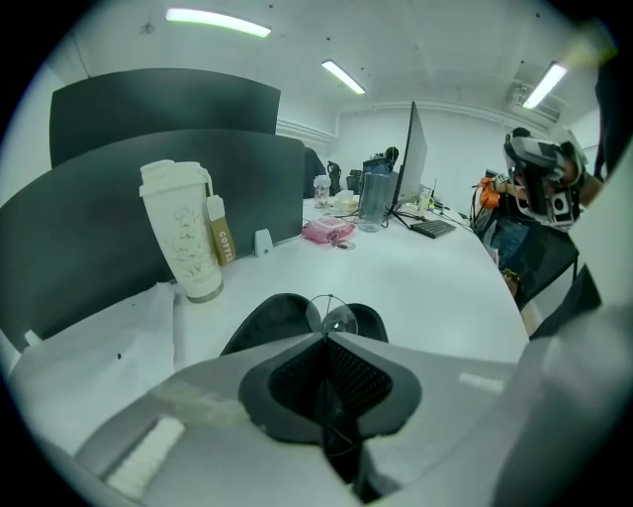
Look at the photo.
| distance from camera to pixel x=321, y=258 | 33.4 cm |
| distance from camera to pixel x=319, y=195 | 78.3 cm |
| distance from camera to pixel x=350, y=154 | 326.1 cm |
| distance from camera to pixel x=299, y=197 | 35.4 cm |
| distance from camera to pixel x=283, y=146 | 26.6 cm |
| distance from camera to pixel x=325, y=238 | 39.9 cm |
